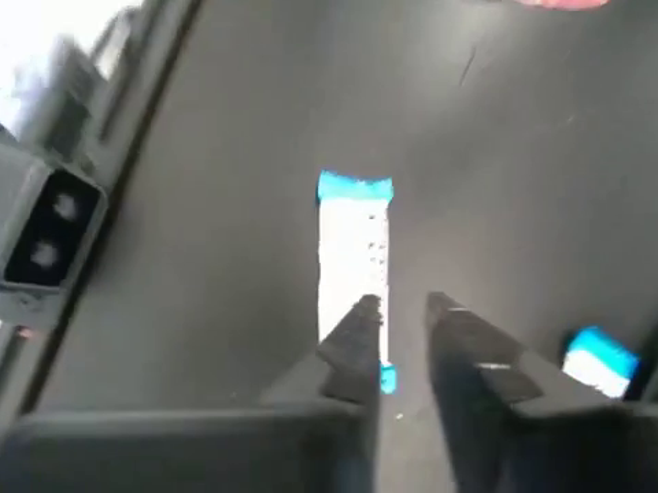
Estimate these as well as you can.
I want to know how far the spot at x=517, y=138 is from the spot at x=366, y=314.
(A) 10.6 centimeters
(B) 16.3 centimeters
B
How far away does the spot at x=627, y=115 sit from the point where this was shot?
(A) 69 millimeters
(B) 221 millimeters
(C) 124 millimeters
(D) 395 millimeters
B
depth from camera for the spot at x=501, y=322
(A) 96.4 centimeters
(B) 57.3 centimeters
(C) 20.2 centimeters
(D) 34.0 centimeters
C
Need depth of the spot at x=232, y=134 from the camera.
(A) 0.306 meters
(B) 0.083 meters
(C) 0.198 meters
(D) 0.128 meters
C
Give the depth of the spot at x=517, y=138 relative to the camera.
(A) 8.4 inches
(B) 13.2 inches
A
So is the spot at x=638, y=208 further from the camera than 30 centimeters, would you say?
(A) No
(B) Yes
A
